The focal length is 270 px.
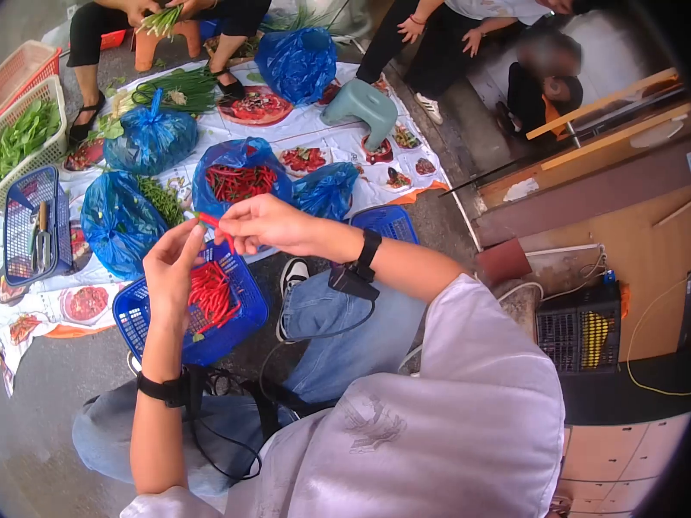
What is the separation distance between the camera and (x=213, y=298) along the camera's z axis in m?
0.64

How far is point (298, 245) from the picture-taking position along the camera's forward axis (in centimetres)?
35.8

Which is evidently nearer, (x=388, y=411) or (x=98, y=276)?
(x=388, y=411)

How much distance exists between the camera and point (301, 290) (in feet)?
2.34

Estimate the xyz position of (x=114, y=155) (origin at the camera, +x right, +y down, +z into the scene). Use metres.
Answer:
(-0.680, -0.318, 0.522)

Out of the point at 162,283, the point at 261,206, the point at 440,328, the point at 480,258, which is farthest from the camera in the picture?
the point at 480,258

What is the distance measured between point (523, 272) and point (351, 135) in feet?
4.29

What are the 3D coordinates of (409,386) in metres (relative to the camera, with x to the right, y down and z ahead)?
(0.076, 0.146, 0.276)

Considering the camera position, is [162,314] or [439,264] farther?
[439,264]

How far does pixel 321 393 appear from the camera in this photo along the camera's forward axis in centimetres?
45.8

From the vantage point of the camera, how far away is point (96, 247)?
488 mm

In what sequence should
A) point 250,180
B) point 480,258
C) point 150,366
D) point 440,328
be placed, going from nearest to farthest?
point 150,366 → point 440,328 → point 250,180 → point 480,258

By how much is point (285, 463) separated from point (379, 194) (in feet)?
3.47

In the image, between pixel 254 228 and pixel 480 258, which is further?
pixel 480 258

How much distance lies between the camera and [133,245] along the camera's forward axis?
0.51 m

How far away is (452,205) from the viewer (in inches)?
57.87

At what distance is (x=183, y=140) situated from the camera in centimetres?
65.8

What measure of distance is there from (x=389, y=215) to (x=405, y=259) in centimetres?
52.7

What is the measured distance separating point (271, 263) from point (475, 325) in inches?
27.54

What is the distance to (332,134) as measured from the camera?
1092mm

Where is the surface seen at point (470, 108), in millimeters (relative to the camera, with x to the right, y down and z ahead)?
(835, -955, 1381)

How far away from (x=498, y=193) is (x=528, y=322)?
757 mm

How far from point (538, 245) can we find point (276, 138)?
4.963 feet
